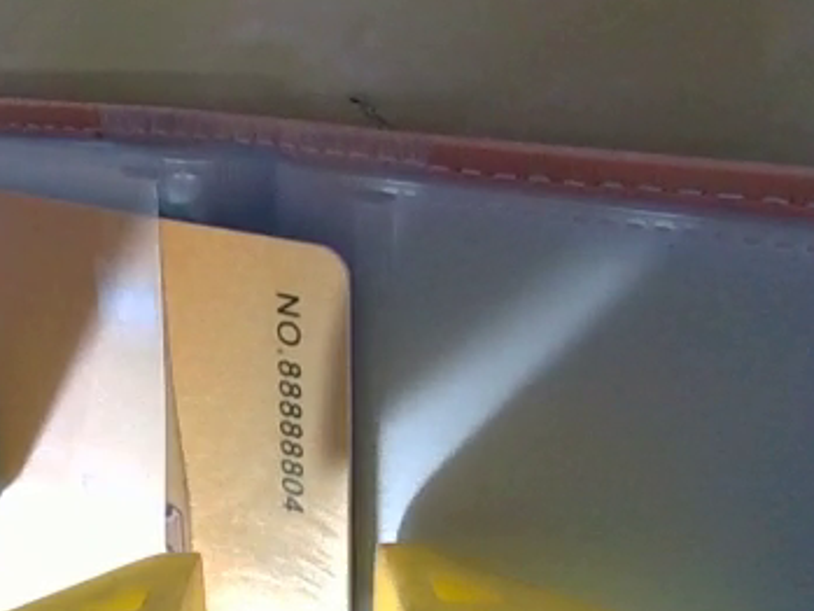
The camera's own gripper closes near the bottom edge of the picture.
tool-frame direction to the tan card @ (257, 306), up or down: up
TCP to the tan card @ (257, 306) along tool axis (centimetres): 2.0
